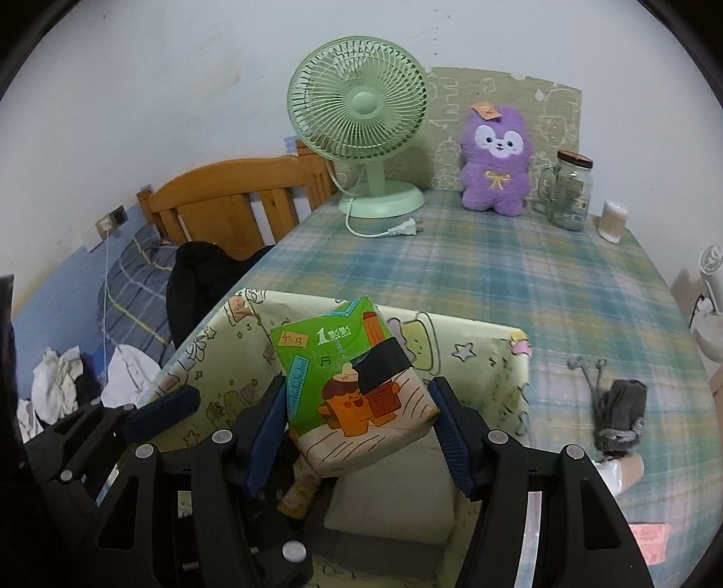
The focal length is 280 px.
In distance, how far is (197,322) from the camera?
0.66 metres

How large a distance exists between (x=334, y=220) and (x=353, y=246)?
11.5 centimetres

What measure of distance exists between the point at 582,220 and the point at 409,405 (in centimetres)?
51.6

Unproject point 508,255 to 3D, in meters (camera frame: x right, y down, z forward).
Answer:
(0.215, -0.080, 0.354)

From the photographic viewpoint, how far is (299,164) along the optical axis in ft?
1.96

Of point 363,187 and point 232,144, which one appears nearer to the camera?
point 363,187

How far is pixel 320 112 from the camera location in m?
0.33

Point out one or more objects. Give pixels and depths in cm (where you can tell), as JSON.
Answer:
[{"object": "green tissue pack", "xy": [353, 385], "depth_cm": 11.1}, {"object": "grey pouch", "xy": [619, 410]}, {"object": "bin", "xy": [497, 358], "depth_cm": 14.4}]

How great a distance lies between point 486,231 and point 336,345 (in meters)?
0.39

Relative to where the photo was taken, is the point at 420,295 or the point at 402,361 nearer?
the point at 402,361

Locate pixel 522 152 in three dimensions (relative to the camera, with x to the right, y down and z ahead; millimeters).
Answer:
(295, -288, 379)

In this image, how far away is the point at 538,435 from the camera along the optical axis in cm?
17.4

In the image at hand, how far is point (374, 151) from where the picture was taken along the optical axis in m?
0.39

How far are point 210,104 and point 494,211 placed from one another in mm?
807

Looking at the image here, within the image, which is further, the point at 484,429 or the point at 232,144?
the point at 232,144

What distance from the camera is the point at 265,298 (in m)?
0.19

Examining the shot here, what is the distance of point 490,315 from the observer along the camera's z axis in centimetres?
27.8

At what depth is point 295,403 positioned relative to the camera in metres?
0.11
